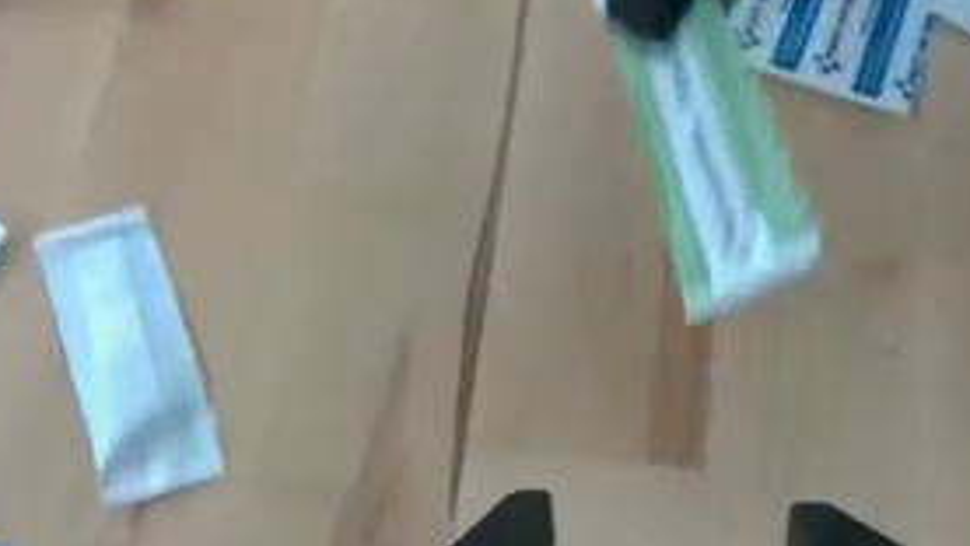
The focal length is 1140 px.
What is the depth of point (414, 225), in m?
0.223
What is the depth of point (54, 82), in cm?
23.5
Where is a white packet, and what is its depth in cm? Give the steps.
Pixel: (131, 358)
Endpoints: (72, 372), (190, 340)
Size in pixels = √((190 - 72)² + (372 - 340)²) = 122 px
Physical size ≈ 2.2 cm
Distance from the camera = focal length × physical size / size in pixels = 1140 × 2.2 / 122 = 20.6 cm
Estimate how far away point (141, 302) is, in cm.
21.6
